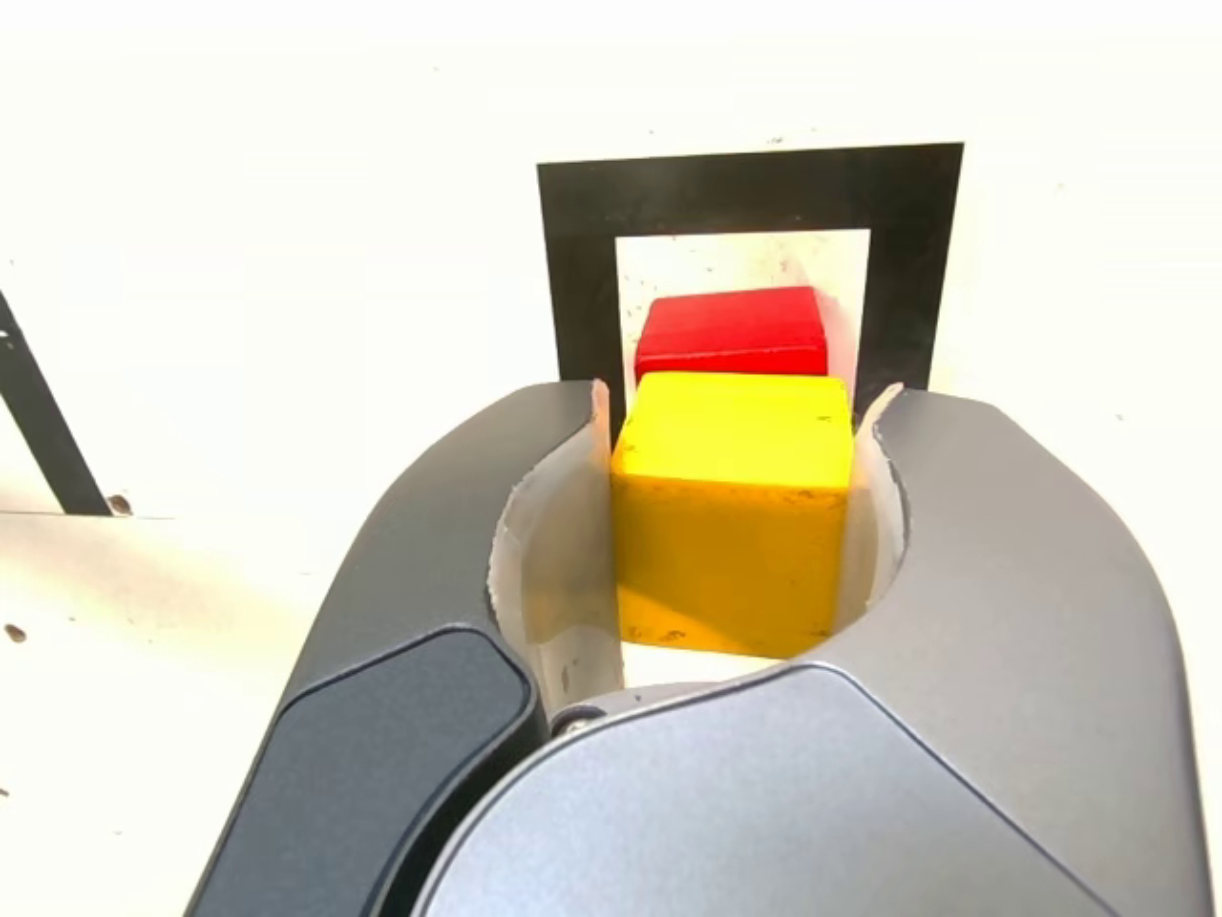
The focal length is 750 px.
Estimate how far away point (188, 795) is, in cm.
34.9
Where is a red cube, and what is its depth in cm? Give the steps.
Pixel: (736, 335)
Edge pixels: (641, 334), (823, 330)
Span in pixels = √((823 - 641)² + (334 - 330)²) = 182 px
Real span ≈ 4.0 cm
Depth = focal length · real span / span in pixels = 750 · 4.0 / 182 = 16.5 cm
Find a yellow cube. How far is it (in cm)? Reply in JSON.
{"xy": [732, 507], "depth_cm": 11.6}
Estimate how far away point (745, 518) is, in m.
0.12
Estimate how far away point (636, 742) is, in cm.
5.9
